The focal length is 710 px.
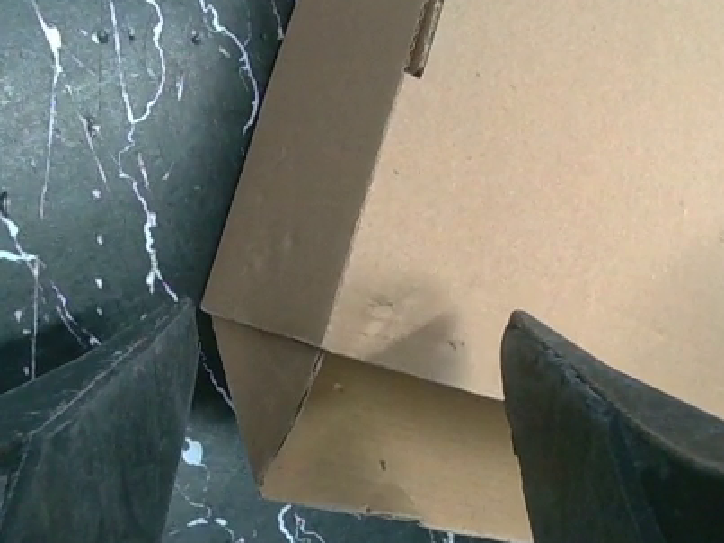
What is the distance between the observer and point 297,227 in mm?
160

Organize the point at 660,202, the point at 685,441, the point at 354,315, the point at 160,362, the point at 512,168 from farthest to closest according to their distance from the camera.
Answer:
the point at 660,202, the point at 512,168, the point at 354,315, the point at 160,362, the point at 685,441

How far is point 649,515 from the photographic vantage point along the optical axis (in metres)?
0.076

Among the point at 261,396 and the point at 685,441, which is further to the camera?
the point at 261,396

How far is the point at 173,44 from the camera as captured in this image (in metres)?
0.179

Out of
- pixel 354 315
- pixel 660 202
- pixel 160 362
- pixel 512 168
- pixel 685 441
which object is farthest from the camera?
pixel 660 202

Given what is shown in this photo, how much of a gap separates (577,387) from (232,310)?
9.6cm

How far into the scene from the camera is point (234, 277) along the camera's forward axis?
0.578 feet

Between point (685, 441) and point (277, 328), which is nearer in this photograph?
point (685, 441)

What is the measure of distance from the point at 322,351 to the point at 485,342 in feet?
0.142

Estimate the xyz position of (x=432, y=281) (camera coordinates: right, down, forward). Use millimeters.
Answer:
(15, 2, 155)

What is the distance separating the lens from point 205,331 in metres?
0.190

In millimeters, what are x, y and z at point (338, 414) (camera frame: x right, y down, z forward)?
(-5, 32, 158)

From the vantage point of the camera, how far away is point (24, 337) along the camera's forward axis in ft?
0.534

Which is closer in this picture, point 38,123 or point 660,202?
point 38,123

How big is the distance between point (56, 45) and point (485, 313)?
11.9 centimetres

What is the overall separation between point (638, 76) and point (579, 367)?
0.119m

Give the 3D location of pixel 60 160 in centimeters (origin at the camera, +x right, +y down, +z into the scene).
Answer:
(-7.2, -2.6, 16.4)

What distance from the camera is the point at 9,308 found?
0.160m

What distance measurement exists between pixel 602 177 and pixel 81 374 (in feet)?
0.465

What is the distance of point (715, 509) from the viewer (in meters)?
0.062

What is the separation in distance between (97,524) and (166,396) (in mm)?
34

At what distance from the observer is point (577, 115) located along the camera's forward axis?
0.180 metres
